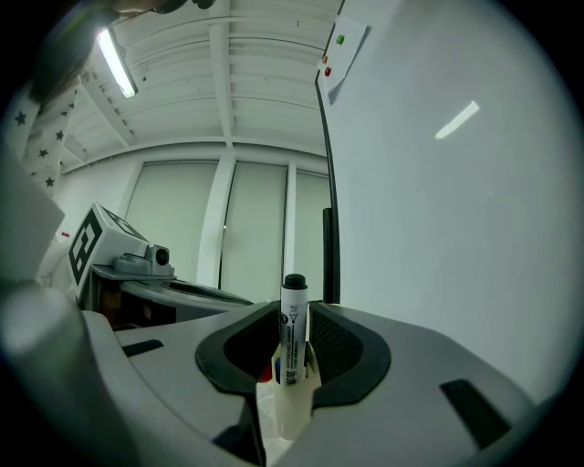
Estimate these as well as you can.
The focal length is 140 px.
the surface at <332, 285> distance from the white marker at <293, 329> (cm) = 13.3
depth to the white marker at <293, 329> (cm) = 9.0
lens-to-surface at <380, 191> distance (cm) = 12.9
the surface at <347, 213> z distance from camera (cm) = 19.5
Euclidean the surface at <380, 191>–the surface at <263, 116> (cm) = 188.9
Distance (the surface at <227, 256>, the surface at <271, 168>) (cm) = 132.4
